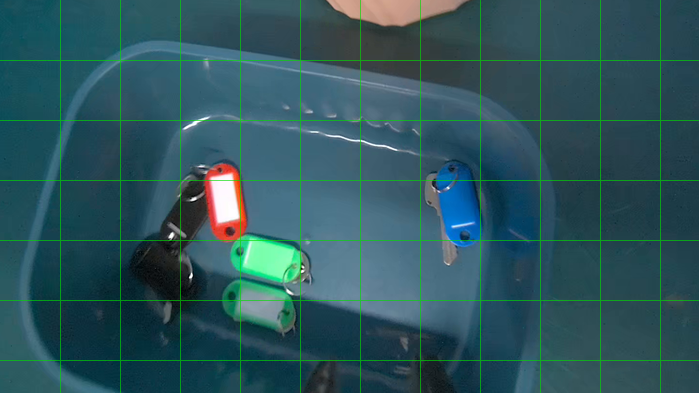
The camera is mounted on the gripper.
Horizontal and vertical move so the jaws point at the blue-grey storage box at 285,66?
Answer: Go 0.047 meters left and 0.072 meters up.
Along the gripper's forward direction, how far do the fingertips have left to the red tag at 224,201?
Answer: Approx. 0.128 meters.
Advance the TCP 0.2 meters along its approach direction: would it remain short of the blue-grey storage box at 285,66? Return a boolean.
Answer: False
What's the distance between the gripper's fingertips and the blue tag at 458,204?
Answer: It measures 0.125 meters.
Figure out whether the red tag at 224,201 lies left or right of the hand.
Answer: Left, I think.
